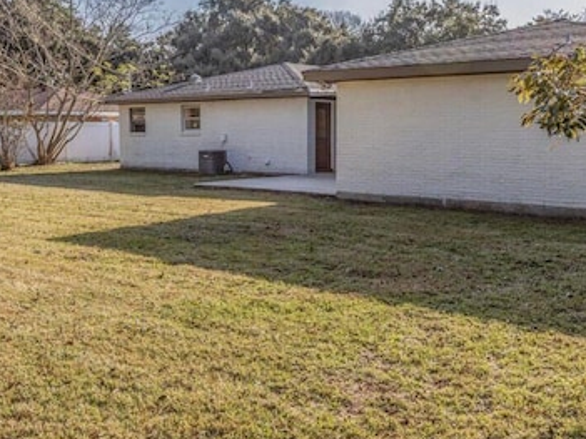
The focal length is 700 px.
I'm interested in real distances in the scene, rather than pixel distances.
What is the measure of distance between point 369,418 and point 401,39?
103ft

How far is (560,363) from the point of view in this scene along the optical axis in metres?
4.38

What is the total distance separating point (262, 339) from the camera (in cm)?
479

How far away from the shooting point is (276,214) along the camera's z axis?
35.2 feet

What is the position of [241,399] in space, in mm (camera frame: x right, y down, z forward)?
(-282, 971, 3810)

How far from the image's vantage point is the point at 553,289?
6.21m

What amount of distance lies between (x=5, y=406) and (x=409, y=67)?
889cm

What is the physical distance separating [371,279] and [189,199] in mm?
6901

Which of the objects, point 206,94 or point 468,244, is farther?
point 206,94

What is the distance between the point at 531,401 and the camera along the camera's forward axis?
3819 millimetres

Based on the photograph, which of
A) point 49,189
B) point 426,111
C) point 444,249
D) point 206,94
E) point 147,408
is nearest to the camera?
point 147,408

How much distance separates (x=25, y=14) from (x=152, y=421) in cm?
1847

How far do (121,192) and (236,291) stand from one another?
8517 mm

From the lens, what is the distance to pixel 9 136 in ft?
66.3

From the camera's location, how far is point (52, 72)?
20.5 m

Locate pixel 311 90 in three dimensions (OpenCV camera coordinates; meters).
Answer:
(0.44, -3.13, 16.83)

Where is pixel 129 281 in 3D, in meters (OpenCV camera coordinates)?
(-1.51, 0.57, 6.43)

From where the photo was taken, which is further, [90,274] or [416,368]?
[90,274]

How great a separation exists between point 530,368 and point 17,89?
19190 mm

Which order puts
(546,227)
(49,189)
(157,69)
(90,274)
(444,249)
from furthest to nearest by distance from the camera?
(157,69), (49,189), (546,227), (444,249), (90,274)

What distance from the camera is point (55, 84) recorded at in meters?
20.6

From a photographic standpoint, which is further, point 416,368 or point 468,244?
point 468,244

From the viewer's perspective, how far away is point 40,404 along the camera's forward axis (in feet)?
12.3
